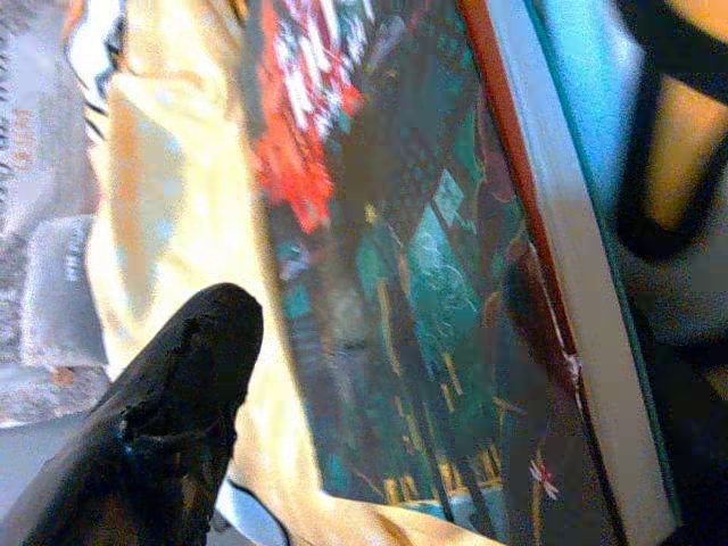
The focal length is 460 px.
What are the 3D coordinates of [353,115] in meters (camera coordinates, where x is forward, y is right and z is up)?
(0.122, -0.003, 0.040)

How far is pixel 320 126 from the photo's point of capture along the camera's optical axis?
14.0 cm

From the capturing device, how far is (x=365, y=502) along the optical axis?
0.511 feet

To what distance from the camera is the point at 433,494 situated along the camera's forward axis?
12.0 centimetres

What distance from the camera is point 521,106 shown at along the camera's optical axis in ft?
0.232

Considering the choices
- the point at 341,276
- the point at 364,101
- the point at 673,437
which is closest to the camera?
the point at 673,437

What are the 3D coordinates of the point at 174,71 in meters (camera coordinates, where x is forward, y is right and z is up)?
(0.262, -0.108, 0.112)

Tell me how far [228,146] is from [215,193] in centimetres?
2.6

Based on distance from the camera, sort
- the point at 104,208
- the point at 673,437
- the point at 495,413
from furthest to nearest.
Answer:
the point at 104,208, the point at 495,413, the point at 673,437

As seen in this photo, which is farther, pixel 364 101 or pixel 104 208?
pixel 104 208

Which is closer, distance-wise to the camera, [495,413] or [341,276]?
[495,413]

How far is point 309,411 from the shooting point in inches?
6.87

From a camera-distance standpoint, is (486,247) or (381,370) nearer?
(486,247)

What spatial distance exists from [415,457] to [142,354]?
8.0 cm

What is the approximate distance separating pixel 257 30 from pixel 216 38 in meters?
0.086

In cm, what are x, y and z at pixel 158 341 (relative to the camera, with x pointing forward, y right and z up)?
(7.8, -3.5, -1.2)

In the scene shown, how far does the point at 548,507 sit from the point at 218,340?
6.5cm

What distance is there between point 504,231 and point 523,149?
1.3 centimetres

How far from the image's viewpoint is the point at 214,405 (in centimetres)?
7.5

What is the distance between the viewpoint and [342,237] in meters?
0.139

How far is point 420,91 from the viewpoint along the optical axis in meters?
0.092

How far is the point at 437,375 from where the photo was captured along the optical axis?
11.0 centimetres
